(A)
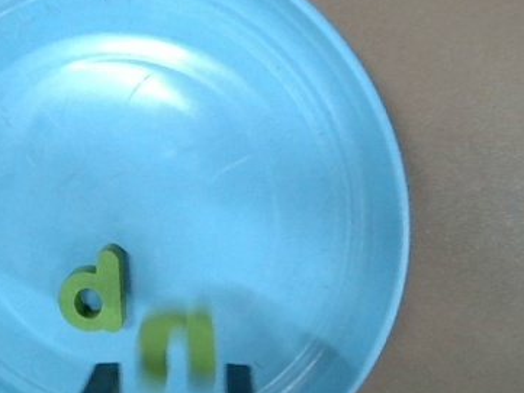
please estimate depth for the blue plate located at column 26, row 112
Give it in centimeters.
~19.2 centimeters
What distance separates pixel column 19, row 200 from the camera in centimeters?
~20.0 centimeters
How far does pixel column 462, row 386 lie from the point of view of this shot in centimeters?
~22.3 centimeters
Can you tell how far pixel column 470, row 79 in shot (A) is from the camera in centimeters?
~19.7 centimeters
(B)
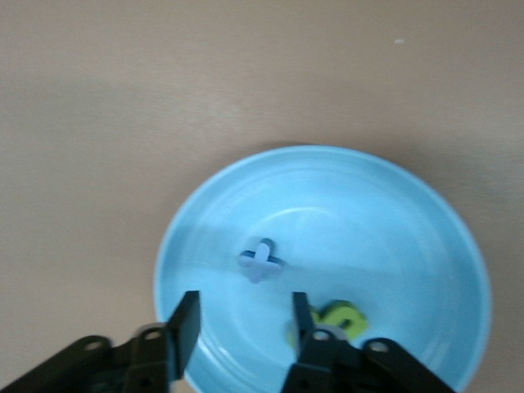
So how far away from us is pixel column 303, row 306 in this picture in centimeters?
~14.3 centimeters
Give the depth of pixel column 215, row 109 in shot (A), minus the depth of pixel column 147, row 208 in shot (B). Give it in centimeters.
-3.4 centimeters
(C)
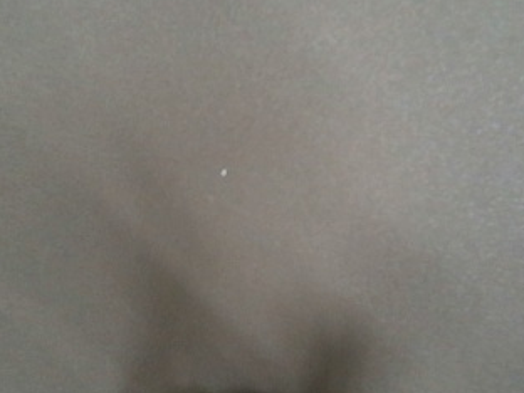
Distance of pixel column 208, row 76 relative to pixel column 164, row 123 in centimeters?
~1.4 centimeters
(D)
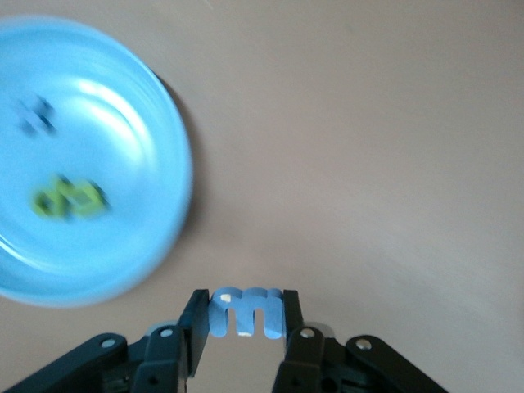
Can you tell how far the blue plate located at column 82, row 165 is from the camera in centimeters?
~24.1 centimeters
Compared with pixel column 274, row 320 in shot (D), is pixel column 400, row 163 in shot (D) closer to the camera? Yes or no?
No
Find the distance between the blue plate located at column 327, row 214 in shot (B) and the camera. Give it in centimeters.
~20.0 centimeters
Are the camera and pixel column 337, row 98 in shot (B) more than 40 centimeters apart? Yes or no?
No
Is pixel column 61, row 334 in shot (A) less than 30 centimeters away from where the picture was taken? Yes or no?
Yes
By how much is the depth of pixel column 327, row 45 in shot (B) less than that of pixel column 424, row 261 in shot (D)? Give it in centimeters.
7.1 centimeters
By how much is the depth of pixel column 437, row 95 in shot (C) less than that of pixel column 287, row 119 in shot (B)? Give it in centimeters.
6.8 centimeters
